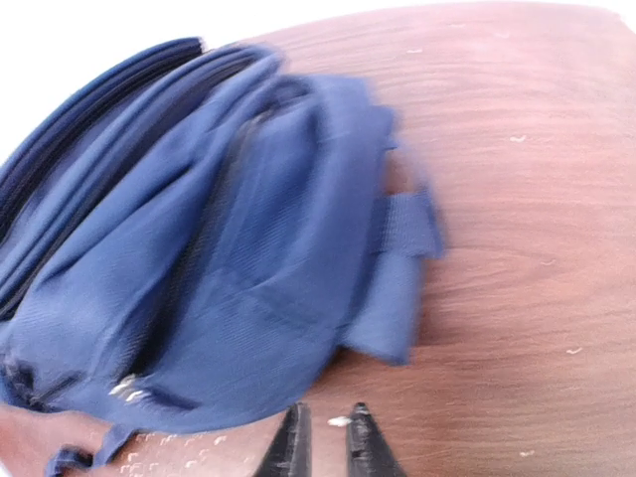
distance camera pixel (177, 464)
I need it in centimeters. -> 17.0 cm.
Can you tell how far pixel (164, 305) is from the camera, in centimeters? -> 9.3 cm.
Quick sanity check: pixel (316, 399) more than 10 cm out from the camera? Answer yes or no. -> Yes.
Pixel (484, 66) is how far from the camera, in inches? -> 11.2 in.
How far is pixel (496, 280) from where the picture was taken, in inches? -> 7.0 in.
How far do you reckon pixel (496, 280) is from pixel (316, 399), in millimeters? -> 123 mm.
